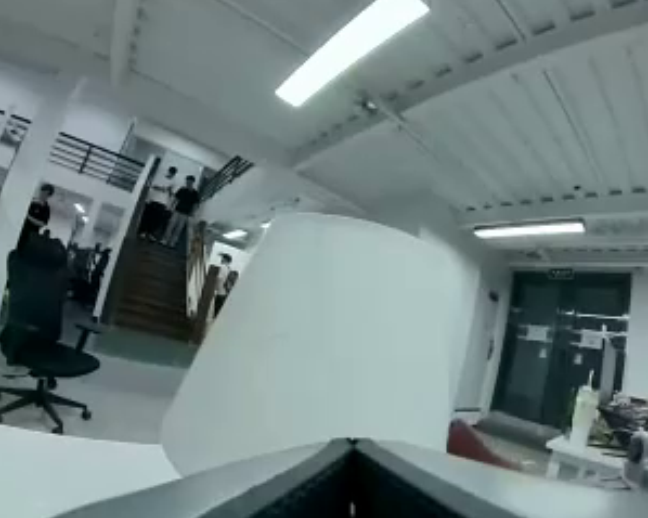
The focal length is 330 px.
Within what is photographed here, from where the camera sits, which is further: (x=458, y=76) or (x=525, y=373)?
(x=525, y=373)

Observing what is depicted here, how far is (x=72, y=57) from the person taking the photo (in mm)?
2399

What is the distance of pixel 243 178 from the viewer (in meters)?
5.003

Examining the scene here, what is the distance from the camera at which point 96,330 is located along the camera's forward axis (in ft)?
6.636

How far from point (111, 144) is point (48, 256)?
4754mm

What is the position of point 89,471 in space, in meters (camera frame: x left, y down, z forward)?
(0.358, 0.310, 0.377)

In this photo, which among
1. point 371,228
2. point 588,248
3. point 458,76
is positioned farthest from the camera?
point 588,248

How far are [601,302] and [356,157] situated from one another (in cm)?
358.8

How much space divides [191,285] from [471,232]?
14.168ft

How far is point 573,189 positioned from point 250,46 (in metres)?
3.168

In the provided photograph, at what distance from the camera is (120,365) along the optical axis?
288.9 centimetres

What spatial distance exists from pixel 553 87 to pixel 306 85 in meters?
1.630

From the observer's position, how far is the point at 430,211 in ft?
11.946

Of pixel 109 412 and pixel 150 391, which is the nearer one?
pixel 109 412

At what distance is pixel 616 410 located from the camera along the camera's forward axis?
1.089 meters

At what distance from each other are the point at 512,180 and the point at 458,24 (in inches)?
72.83

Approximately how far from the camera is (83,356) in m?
1.884

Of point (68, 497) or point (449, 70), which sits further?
point (449, 70)

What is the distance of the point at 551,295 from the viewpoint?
3874 millimetres

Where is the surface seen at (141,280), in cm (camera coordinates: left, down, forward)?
(284.9, 30.6, 478.6)

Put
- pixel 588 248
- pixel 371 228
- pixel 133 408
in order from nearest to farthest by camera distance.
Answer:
pixel 371 228 → pixel 133 408 → pixel 588 248

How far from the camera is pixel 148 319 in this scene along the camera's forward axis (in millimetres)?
4674

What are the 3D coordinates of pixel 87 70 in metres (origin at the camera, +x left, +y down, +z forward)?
(2.186, -1.770, 2.488)
